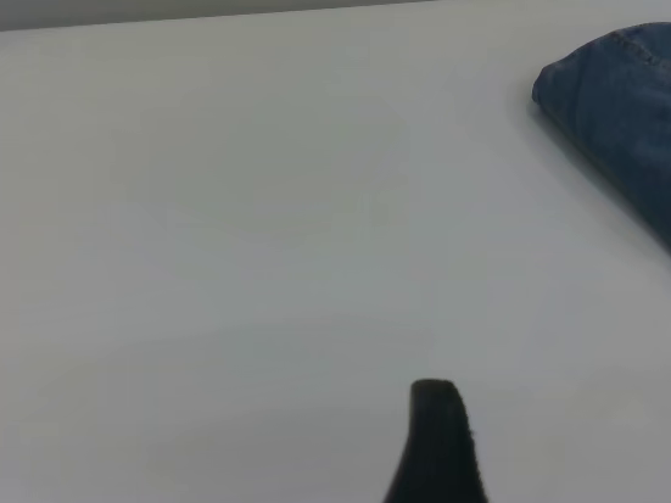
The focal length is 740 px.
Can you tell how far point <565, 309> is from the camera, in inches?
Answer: 20.1
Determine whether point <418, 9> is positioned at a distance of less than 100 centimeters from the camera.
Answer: Yep
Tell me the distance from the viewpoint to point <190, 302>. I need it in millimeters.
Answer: 520
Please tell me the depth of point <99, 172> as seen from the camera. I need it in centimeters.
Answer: 59.9
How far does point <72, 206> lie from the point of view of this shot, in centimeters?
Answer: 57.6
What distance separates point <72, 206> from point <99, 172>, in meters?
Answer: 0.039
